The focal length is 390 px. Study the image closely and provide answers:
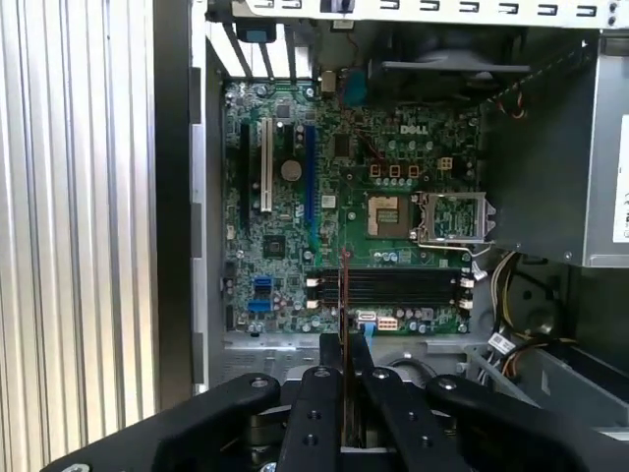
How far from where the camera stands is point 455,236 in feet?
1.211

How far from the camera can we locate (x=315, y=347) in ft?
1.321

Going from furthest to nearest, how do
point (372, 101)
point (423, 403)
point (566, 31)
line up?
1. point (372, 101)
2. point (566, 31)
3. point (423, 403)

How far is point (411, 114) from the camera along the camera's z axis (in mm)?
373

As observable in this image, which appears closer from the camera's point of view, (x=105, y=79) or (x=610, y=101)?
(x=610, y=101)

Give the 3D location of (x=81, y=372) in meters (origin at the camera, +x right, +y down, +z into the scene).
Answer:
(-0.252, 0.141, 0.413)

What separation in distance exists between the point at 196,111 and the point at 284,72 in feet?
0.518

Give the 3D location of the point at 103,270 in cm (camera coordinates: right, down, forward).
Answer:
(-21.9, 3.1, 39.8)

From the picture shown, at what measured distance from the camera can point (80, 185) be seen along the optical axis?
388 mm

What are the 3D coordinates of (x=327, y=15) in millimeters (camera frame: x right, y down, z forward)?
(7, -124, 213)

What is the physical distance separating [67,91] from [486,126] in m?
0.414

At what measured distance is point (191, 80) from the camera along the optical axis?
0.216m

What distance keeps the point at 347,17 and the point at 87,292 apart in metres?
0.363

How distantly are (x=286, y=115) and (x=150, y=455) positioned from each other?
0.333m

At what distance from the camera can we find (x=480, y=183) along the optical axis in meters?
0.379

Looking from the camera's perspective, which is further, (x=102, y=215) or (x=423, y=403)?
(x=102, y=215)

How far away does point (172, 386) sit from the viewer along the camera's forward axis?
23.1cm

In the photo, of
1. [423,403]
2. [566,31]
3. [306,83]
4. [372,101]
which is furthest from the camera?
[306,83]

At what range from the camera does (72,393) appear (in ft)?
1.347

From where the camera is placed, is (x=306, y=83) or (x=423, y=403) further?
(x=306, y=83)

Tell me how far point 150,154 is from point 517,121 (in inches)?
13.31

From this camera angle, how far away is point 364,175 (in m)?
0.376

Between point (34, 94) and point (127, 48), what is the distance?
4.05 inches
